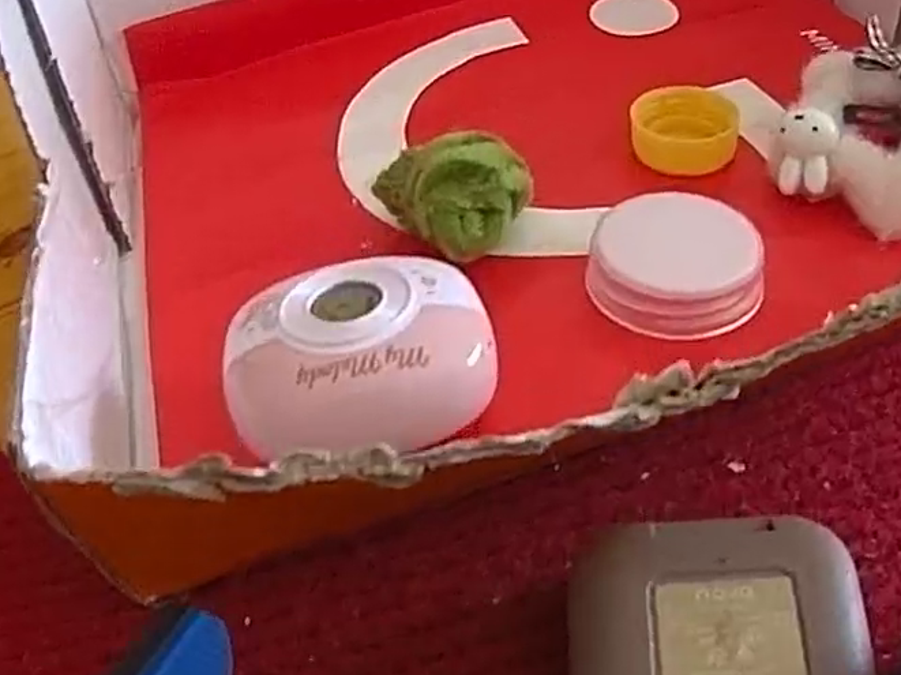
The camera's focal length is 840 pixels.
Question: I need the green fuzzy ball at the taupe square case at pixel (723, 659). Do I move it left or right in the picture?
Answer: Right

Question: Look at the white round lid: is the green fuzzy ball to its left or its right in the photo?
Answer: Left

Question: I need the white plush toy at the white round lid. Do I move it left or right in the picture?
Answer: Left

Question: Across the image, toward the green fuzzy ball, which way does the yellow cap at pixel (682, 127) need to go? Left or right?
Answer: Left

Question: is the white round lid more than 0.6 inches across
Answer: Yes

